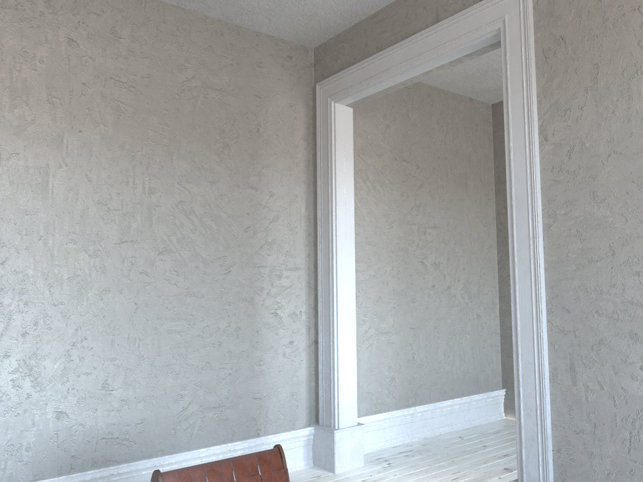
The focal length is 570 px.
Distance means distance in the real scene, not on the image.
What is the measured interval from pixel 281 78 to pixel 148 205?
4.90 ft

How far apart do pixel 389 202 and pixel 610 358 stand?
8.92 feet

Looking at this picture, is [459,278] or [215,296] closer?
[215,296]

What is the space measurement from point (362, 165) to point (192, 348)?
2100 millimetres

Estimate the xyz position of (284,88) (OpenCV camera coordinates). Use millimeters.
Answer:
(-289, -1194, 4450)

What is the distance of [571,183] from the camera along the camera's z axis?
9.06ft

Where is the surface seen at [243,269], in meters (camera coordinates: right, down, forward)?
(-0.56, 0.21, 4.12)

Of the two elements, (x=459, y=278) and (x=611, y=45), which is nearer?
(x=611, y=45)

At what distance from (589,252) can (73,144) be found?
2981 millimetres

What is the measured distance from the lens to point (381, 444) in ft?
15.5

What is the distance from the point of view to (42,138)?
11.2 ft

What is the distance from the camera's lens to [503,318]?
579 cm

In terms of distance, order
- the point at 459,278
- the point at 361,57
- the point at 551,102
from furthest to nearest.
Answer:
1. the point at 459,278
2. the point at 361,57
3. the point at 551,102

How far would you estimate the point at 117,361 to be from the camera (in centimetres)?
356

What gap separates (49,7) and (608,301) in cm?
353

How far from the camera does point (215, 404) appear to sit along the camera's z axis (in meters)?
3.92

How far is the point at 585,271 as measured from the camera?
2.68 meters

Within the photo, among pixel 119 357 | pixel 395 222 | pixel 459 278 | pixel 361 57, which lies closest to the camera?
pixel 119 357

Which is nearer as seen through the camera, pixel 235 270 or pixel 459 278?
pixel 235 270

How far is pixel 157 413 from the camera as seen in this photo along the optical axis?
368cm

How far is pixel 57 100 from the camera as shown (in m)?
3.47

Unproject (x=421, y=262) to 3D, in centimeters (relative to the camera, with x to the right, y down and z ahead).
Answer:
(93, 20, 521)

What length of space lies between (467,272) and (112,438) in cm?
354
